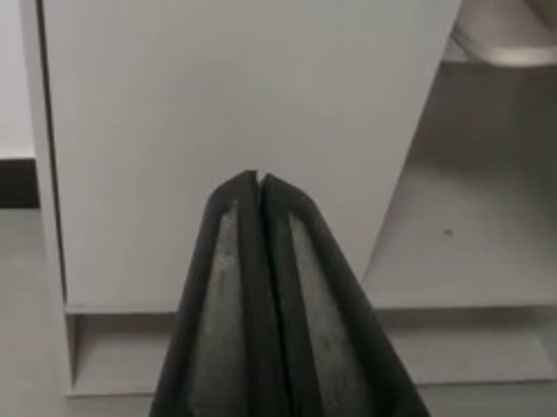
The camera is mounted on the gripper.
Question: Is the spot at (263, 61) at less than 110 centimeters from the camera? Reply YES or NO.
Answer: YES.

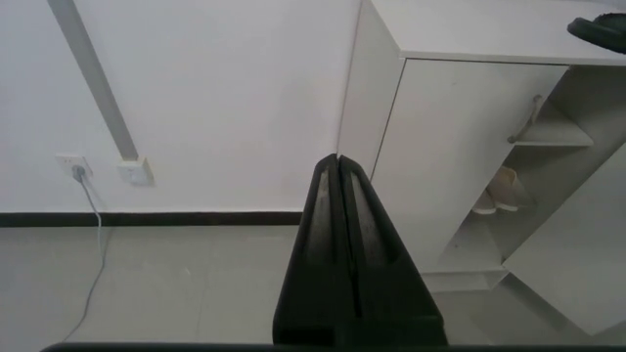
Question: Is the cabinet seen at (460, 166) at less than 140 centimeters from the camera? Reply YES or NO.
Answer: YES.

